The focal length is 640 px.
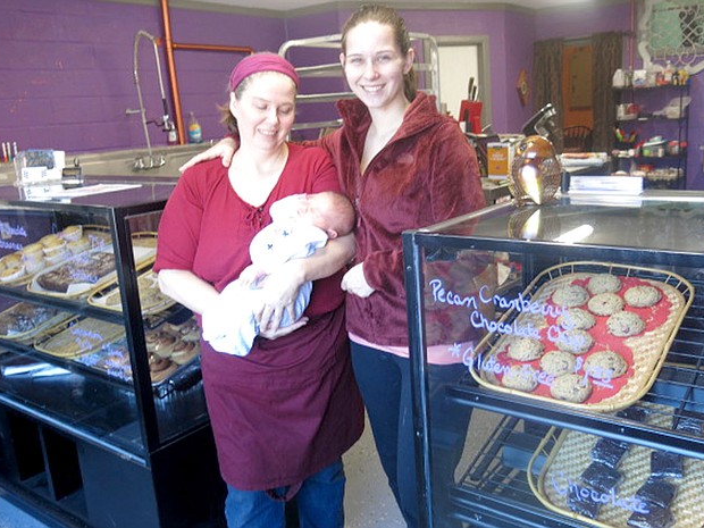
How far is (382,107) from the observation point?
1613 mm

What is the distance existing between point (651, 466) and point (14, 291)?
205 centimetres

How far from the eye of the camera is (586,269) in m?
1.54

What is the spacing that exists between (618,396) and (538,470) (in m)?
0.30

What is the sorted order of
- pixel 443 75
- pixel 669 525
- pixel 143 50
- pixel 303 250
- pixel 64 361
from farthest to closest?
pixel 443 75 > pixel 143 50 > pixel 64 361 > pixel 303 250 > pixel 669 525

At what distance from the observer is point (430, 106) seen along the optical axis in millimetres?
1550

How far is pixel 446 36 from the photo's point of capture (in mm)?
7600

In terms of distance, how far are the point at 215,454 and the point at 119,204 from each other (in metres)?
0.88

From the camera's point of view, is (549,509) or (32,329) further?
(32,329)

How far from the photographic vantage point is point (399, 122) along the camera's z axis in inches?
63.9

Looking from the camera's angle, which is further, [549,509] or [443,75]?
[443,75]

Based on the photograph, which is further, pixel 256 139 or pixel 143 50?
pixel 143 50

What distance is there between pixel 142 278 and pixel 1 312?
37.6 inches

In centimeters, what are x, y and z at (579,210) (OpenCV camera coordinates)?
(49, -11, 137)

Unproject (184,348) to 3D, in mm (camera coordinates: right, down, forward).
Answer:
(-559, 281, 2128)

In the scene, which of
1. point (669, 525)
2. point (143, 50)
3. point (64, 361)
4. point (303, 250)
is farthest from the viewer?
point (143, 50)

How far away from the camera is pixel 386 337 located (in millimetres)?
1591

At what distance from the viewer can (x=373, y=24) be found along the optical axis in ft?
4.94

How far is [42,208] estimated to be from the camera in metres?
1.95

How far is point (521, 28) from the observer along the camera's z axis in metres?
8.43

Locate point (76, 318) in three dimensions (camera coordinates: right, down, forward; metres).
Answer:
(-1.01, 0.20, 2.33)

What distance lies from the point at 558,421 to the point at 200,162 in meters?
1.10

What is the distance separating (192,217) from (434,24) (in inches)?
261
